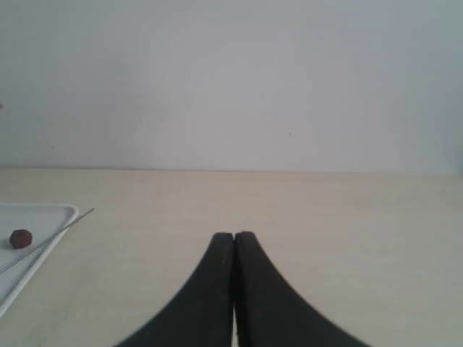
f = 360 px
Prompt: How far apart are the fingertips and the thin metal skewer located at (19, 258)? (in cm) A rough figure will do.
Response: 42 centimetres

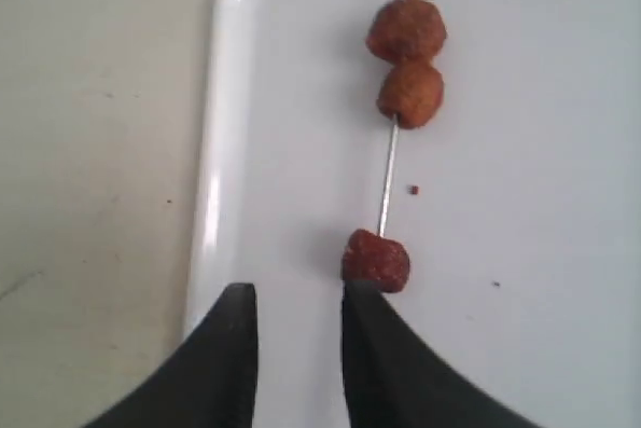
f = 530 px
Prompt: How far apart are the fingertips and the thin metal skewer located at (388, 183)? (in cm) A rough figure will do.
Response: 9 centimetres

